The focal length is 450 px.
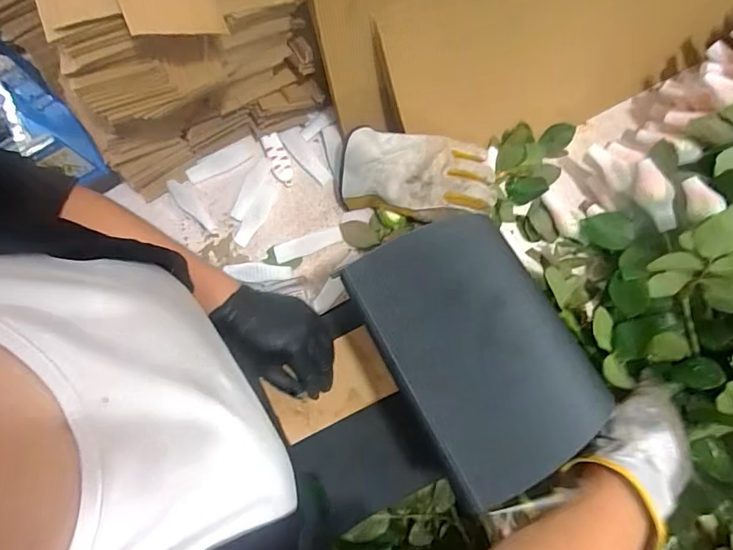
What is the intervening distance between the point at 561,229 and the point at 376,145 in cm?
26.0

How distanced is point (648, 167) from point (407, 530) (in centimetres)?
47.8

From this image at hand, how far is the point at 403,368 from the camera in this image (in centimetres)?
36.2

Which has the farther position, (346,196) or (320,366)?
(346,196)

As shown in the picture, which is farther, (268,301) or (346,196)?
(346,196)

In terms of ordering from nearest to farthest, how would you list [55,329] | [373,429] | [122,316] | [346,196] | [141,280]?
[55,329]
[122,316]
[141,280]
[373,429]
[346,196]

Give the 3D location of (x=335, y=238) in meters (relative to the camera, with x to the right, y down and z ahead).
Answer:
(-0.040, -0.047, 0.589)

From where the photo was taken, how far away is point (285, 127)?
0.621 metres

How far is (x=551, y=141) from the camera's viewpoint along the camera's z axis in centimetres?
63.4

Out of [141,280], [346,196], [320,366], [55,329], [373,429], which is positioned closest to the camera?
[55,329]

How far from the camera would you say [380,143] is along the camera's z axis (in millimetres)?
549

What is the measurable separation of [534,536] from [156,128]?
21.21 inches

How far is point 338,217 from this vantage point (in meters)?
0.606

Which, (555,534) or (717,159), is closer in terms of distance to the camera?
(555,534)

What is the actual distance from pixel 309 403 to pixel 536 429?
0.802ft

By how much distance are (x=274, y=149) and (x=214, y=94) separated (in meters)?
0.117

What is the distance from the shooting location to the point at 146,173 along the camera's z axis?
1.830ft

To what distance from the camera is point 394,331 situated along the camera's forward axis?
0.365 m

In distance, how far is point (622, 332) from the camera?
20.89 inches

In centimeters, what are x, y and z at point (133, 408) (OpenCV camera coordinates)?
(-12.4, 7.2, 24.2)

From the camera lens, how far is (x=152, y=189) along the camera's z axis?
604 millimetres

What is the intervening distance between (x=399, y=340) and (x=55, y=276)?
234 mm

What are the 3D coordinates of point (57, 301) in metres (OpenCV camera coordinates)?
(-0.160, 0.014, 0.234)
